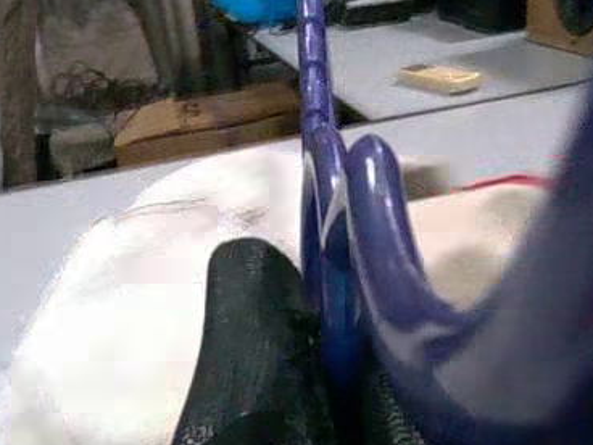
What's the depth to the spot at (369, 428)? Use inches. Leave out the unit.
2.6
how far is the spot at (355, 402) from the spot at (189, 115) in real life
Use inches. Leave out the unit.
54.4
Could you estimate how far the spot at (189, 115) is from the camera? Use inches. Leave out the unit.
55.5
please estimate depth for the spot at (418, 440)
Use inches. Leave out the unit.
2.6
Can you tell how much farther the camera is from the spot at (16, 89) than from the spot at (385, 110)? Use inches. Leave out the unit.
18.3
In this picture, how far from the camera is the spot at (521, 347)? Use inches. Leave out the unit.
2.3
